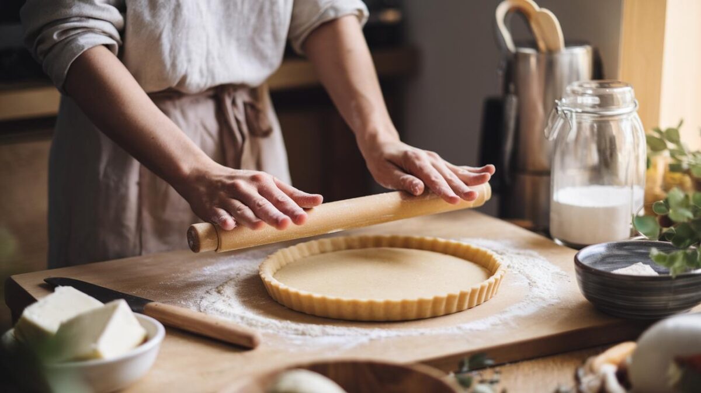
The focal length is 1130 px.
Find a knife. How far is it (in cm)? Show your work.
Pixel: (170, 315)
Edge pixels: (44, 279), (259, 342)
Size in pixels = √((259 − 44)² + (342 − 279)²) = 224 px
Physical size ≈ 22.1 cm
Distance from the camera = focal length × physical size / size in pixels = 1130 × 22.1 / 224 = 111.5 cm
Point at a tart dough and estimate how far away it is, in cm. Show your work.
Pixel: (382, 276)
Edge pixels: (262, 278), (502, 276)
Size in pixels = √((502 − 262)² + (278 − 276)²) = 240 px
Physical size ≈ 26.2 cm
Distance from the camera = focal length × physical size / size in pixels = 1130 × 26.2 / 240 = 123.4 cm
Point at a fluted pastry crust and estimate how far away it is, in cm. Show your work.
Pixel: (381, 305)
Edge pixels: (263, 281), (501, 280)
Size in pixels = √((501 − 263)² + (281 − 280)²) = 238 px
Physical size ≈ 24.4 cm
Distance from the camera = focal length × physical size / size in pixels = 1130 × 24.4 / 238 = 115.8 cm
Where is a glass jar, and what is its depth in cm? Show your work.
Pixel: (596, 163)
Edge pixels: (590, 243), (601, 80)
Size in pixels = √((601 − 590)² + (243 − 80)²) = 163 px
Physical size ≈ 19.6 cm
Distance from the camera = focal length × physical size / size in pixels = 1130 × 19.6 / 163 = 135.9 cm
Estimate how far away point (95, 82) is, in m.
1.30
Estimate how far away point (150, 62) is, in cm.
139.3
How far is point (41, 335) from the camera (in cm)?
101.6
